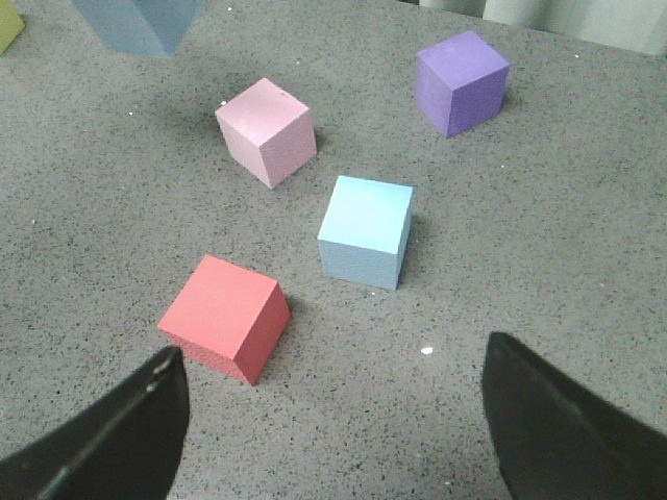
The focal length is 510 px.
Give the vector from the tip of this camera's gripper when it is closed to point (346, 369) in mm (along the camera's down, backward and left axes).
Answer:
(65, -262, -9)

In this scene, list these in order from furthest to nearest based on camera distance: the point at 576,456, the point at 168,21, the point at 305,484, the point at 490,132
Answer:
1. the point at 490,132
2. the point at 168,21
3. the point at 305,484
4. the point at 576,456

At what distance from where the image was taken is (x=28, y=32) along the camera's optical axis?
0.65m

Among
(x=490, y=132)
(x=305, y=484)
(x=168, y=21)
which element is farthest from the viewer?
(x=490, y=132)

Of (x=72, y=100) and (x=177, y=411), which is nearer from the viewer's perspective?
(x=177, y=411)

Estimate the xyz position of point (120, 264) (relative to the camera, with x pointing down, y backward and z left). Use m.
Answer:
(0.023, -0.448, 0.182)

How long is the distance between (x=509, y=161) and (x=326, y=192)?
0.552ft

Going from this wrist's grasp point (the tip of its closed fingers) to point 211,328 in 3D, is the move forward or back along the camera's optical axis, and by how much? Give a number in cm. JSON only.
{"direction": "forward", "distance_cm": 22.5}

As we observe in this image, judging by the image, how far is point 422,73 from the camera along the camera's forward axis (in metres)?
0.48

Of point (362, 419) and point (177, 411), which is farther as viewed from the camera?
point (362, 419)

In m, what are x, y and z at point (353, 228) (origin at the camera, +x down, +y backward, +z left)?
(-0.007, -0.372, -0.017)

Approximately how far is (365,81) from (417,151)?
11.2cm

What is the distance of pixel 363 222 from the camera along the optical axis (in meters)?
0.37

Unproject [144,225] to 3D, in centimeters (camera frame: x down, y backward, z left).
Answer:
(-1.1, -46.8, 16.9)

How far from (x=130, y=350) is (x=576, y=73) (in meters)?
0.49

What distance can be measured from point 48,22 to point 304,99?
1.229 ft

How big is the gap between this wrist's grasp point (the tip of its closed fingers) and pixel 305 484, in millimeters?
260

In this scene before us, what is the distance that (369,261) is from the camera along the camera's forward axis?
0.38 m

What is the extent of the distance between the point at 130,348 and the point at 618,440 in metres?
0.39

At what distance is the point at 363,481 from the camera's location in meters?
0.34

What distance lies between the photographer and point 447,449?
34.4 centimetres

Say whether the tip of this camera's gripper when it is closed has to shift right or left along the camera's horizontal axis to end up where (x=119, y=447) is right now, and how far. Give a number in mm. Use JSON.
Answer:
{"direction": "left", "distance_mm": 36}

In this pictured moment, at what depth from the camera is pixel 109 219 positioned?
1.561 ft

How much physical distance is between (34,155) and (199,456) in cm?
36.1

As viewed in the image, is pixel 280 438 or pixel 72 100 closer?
pixel 280 438

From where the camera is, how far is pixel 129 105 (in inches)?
21.98

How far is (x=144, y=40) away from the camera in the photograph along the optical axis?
0.36 metres
